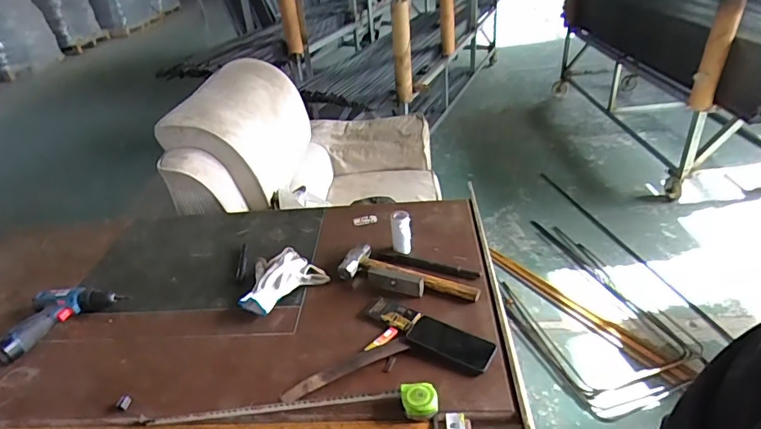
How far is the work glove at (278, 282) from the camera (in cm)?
108.0
